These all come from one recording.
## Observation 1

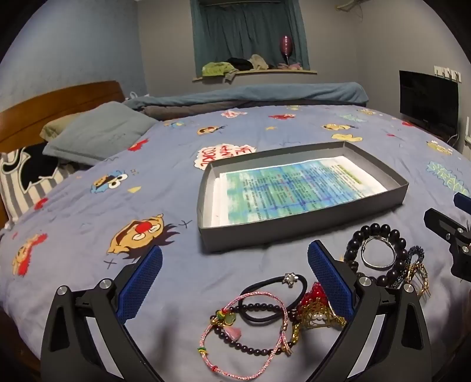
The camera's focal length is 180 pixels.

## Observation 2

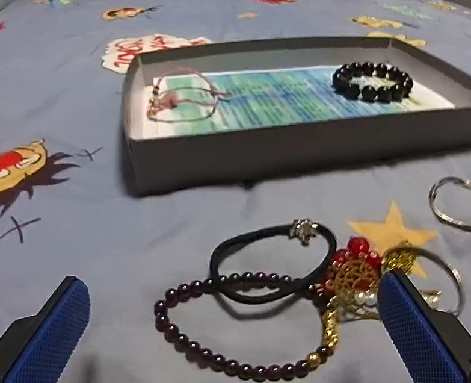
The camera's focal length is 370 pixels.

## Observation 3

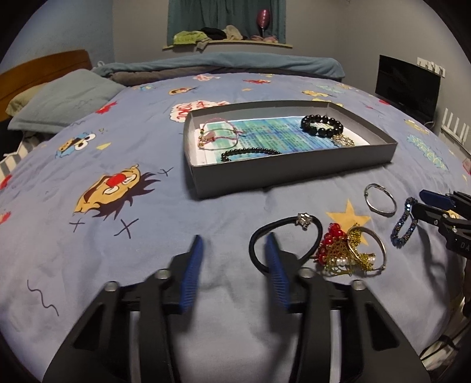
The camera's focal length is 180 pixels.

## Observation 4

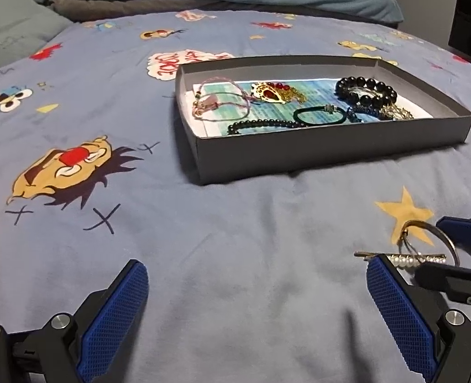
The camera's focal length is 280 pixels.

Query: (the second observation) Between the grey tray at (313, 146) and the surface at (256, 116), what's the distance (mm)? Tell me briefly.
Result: 90 mm
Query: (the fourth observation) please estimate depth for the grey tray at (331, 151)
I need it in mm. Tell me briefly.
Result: 192 mm, roughly.
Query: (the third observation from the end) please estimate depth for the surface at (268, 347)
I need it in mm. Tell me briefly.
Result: Approximately 138 mm.
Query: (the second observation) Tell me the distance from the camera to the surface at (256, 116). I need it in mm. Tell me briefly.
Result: Roughly 290 mm from the viewpoint.
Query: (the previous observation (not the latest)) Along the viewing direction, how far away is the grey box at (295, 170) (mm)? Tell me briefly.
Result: About 166 mm.
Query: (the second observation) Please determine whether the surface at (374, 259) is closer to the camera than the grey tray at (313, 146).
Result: Yes.
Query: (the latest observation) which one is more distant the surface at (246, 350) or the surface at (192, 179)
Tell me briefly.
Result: the surface at (192, 179)
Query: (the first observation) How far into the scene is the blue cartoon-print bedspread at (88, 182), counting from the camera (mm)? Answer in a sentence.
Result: The blue cartoon-print bedspread at (88, 182) sits about 415 mm away.
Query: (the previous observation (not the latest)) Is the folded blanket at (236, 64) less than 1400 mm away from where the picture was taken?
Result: Yes.
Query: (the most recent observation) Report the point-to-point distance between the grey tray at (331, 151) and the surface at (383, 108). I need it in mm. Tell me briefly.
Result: About 149 mm.
